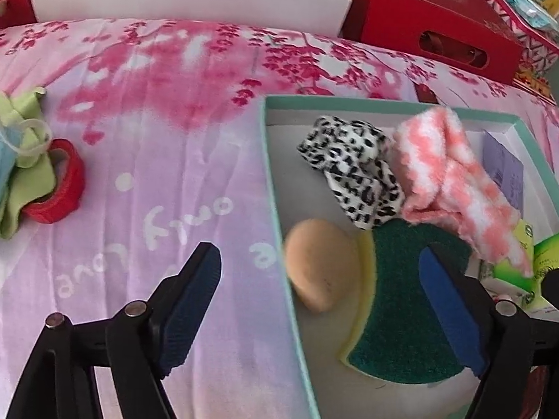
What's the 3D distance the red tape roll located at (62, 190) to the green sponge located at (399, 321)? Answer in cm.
Around 20.9 cm.
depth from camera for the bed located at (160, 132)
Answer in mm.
Around 196 mm.
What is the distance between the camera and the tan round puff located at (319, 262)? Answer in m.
Around 0.147 m.
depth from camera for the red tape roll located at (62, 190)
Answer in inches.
Around 5.4 in.
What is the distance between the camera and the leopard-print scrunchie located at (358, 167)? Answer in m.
Around 0.152 m.
